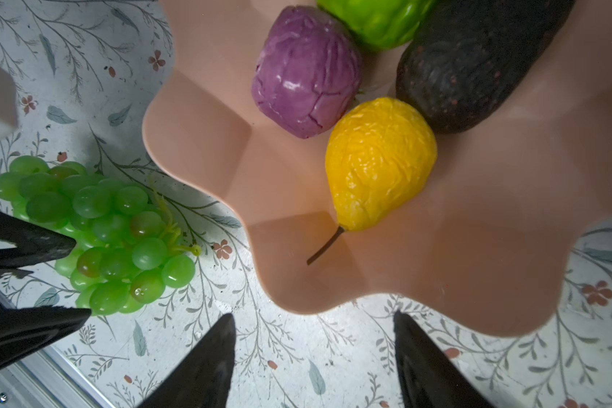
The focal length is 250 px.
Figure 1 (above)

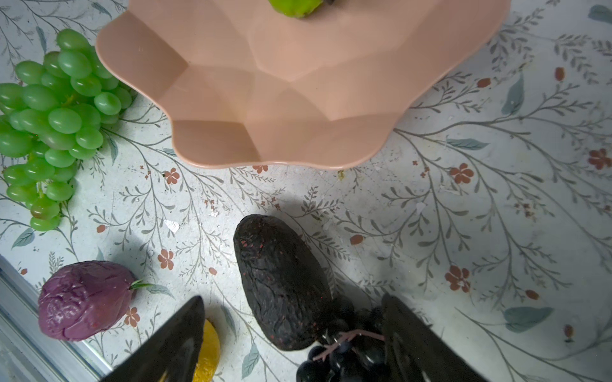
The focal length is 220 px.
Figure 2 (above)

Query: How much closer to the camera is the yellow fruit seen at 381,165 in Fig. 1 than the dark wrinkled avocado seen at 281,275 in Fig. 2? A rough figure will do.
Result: 30 mm
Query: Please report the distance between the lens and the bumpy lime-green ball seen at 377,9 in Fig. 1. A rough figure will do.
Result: approximately 105 mm
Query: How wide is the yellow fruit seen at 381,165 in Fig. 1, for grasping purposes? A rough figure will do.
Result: approximately 52 mm
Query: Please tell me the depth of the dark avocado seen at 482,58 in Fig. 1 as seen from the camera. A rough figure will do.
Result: approximately 99 mm
